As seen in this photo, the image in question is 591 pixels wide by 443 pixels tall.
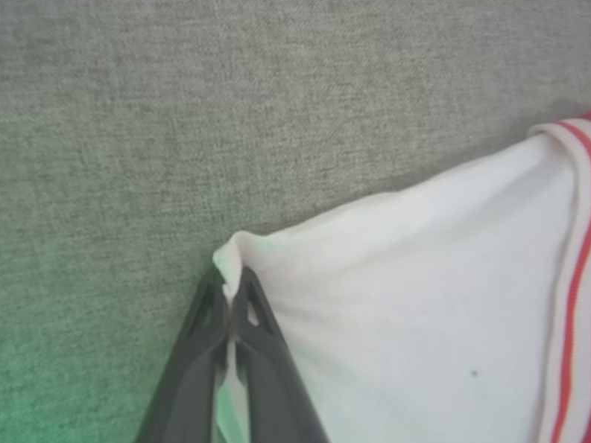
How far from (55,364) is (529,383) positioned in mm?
142

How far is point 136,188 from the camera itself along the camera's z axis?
86 mm

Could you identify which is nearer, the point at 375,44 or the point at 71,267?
the point at 71,267

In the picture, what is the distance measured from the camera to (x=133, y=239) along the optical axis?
8.6 centimetres

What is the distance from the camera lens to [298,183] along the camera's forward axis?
100 millimetres

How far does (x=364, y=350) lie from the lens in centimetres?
10.5

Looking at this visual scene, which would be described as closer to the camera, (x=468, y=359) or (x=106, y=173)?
(x=106, y=173)

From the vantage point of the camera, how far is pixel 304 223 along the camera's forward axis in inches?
3.95

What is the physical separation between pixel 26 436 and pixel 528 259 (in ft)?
0.499

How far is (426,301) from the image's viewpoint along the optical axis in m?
0.114

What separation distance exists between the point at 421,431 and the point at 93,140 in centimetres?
12.1

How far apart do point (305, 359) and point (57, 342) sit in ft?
0.205

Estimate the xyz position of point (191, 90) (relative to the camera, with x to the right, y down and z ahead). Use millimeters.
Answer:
(-27, -34, 91)

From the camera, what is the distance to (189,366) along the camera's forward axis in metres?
0.065

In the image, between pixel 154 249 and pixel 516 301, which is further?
pixel 516 301

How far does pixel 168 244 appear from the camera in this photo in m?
0.089

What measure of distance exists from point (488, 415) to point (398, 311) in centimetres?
4.7

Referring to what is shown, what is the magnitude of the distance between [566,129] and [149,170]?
0.130m

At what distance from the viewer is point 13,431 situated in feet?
0.254

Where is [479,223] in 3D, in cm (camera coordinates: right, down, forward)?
(5.5, 0.1, 12.0)

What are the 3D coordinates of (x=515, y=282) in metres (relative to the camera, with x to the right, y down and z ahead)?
(0.068, 0.019, 0.126)
